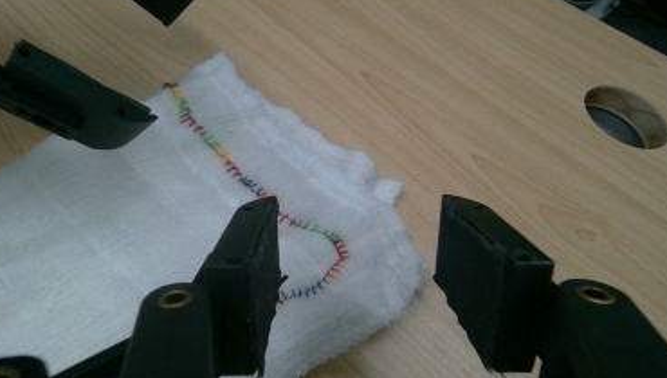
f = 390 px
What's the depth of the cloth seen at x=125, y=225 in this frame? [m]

0.141m

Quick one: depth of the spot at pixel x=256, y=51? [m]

0.217m

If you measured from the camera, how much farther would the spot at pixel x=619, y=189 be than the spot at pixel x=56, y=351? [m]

0.085m

